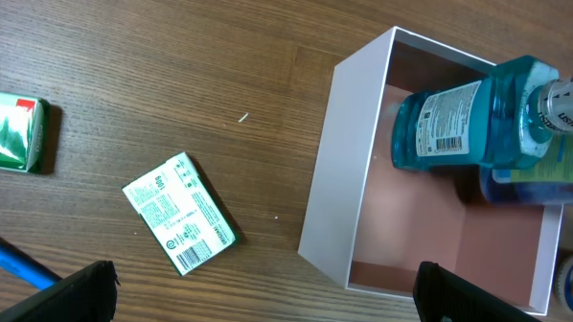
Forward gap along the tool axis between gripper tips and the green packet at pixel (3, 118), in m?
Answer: Approx. 0.140 meters.
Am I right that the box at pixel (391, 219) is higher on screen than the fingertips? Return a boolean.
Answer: True.
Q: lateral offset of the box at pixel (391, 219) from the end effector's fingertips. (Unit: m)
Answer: 0.130 meters to the right.
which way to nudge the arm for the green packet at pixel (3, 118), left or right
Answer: Left.
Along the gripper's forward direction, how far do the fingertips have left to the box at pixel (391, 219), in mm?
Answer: Approx. 196 millimeters.
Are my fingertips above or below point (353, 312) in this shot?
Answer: Above.
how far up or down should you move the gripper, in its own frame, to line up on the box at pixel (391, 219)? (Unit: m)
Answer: 0.121 meters down.
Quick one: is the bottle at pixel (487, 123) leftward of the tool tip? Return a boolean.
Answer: False
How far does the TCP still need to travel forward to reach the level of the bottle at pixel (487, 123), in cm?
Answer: Approx. 14.0 centimeters.
